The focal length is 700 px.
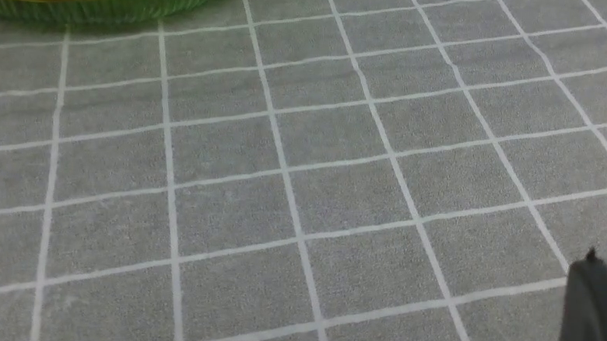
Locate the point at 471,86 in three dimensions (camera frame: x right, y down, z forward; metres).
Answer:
(0.083, -0.042, 0.345)

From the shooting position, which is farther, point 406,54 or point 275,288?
point 406,54

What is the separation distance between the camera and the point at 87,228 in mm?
290

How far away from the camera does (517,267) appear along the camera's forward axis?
0.877 ft

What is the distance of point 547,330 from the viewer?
0.249 m

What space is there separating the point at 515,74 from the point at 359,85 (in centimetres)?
8.0

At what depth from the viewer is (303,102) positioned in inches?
13.43

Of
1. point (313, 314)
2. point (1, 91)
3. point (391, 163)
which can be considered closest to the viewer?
point (313, 314)

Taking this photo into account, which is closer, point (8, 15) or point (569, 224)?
point (569, 224)

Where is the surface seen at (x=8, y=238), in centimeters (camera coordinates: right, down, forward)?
(-11.6, 2.7, 28.8)

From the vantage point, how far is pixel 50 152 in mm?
322

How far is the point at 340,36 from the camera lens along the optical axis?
381 mm

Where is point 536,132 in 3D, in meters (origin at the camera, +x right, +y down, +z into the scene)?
(0.107, -0.017, 0.320)

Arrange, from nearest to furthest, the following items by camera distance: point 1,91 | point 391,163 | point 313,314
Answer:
point 313,314 → point 391,163 → point 1,91

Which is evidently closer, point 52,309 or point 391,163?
point 52,309

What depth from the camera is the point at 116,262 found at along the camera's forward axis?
277mm

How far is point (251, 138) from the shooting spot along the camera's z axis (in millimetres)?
325

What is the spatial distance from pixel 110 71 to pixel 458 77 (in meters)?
0.177

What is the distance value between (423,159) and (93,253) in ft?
0.468

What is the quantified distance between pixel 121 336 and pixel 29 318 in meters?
0.035

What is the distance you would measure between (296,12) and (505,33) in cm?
11.7

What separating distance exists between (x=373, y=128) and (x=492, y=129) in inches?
2.17

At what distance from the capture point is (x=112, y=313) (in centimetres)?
26.0
